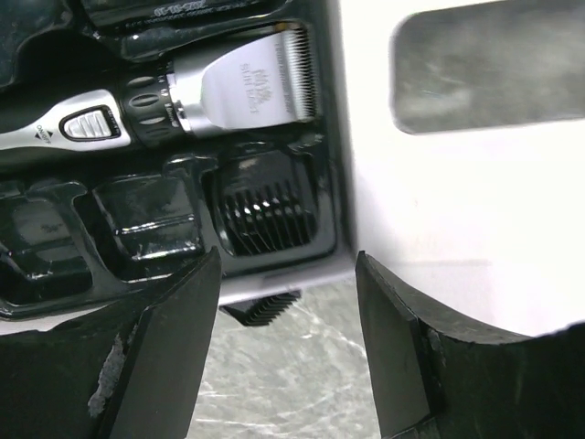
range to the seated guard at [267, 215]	18.1 centimetres.
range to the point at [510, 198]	16.0 centimetres.
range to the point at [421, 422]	7.2 centimetres.
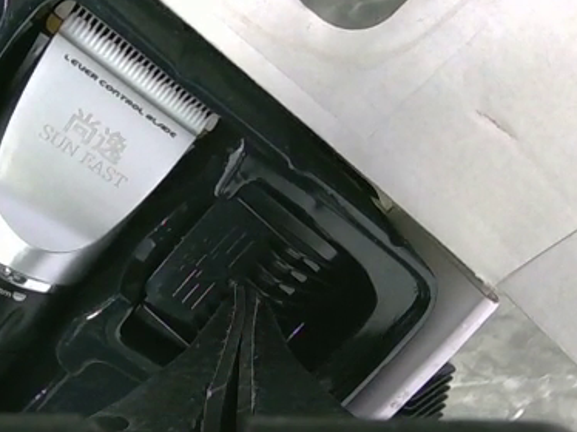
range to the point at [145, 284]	14.7 centimetres.
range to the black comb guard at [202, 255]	14.8 centimetres.
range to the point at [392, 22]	11.3 centimetres.
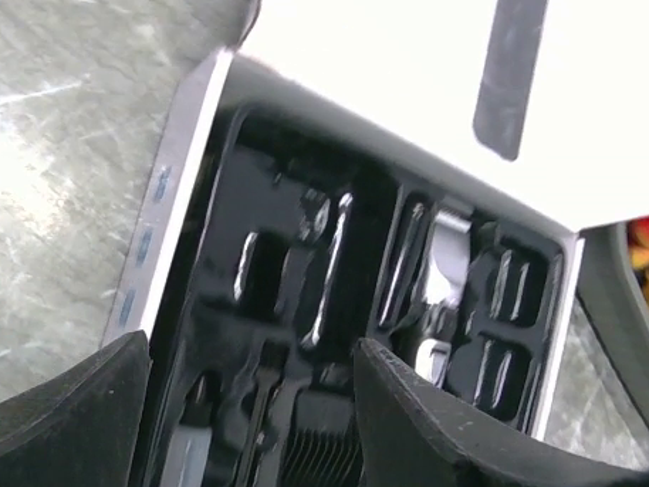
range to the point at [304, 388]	26.6 centimetres.
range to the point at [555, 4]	36.6 centimetres.
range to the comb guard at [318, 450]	27.1 centimetres.
